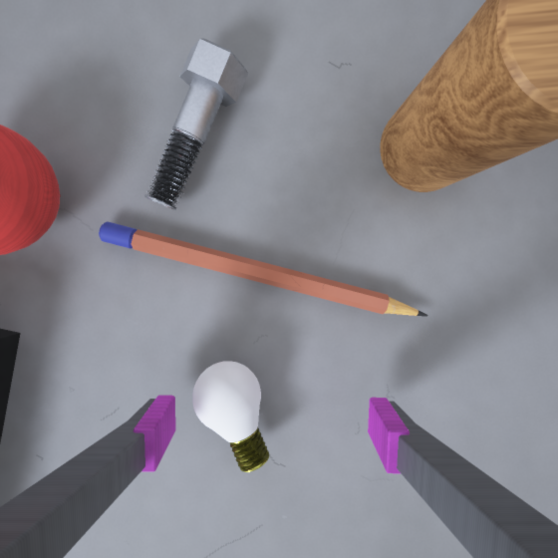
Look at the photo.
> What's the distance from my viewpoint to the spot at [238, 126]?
about 140 millimeters
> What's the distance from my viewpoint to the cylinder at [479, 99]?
about 76 millimeters
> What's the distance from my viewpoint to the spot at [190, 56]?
about 123 millimeters
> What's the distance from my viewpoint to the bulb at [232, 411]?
about 122 millimeters
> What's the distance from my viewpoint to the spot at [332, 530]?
about 149 millimeters
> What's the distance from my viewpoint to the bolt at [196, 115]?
about 125 millimeters
